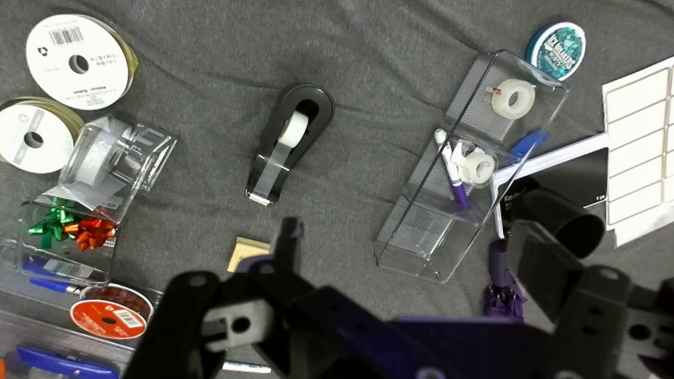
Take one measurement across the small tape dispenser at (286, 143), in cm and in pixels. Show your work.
Actual span ≈ 16.1 cm
Endpoints: (258, 202), (316, 85)
Apparent span = √((316 - 258)² + (202 - 85)²) = 131 px
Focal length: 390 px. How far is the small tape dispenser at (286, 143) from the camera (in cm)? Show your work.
Depth = focal length × actual span / apparent span = 390 × 16.1 / 131 = 47.9 cm
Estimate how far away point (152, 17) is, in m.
0.44
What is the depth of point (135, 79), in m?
0.46
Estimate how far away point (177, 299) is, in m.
0.10
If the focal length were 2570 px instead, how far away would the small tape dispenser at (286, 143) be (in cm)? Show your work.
Depth = focal length × actual span / apparent span = 2570 × 16.1 / 131 = 315.9 cm
